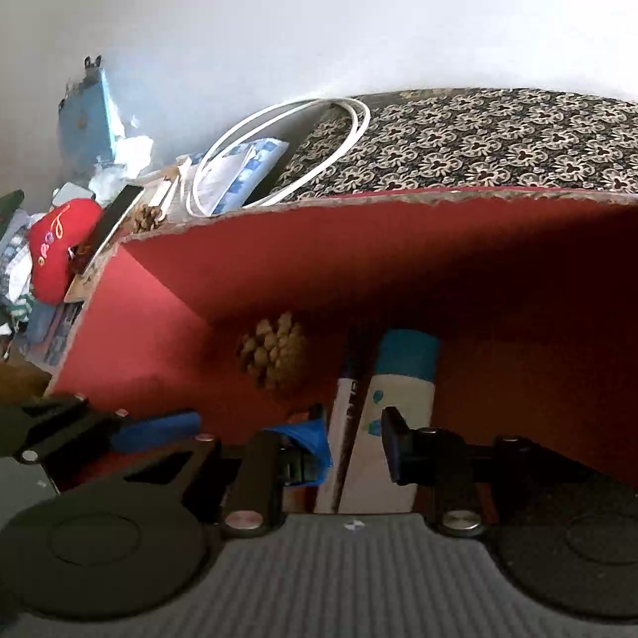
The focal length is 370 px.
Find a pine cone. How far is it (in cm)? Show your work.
Position in the image: (272, 355)
Endpoints: (263, 319), (283, 389)
Size in pixels = √((283 - 263)² + (389 - 319)²) = 73 px
True size ≈ 4.5 cm
Distance from the camera = focal length × true size / size in pixels = 370 × 4.5 / 73 = 22.8 cm
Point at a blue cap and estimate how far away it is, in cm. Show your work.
Position in the image: (407, 353)
Endpoints: (379, 350), (436, 358)
Size in pixels = √((436 - 379)² + (358 - 350)²) = 58 px
True size ≈ 3.5 cm
Distance from the camera = focal length × true size / size in pixels = 370 × 3.5 / 58 = 22.3 cm
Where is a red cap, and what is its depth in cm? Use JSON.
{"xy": [64, 228], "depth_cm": 44.7}
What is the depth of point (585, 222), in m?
0.12
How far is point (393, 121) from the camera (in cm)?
38.3
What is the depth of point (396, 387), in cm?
20.4
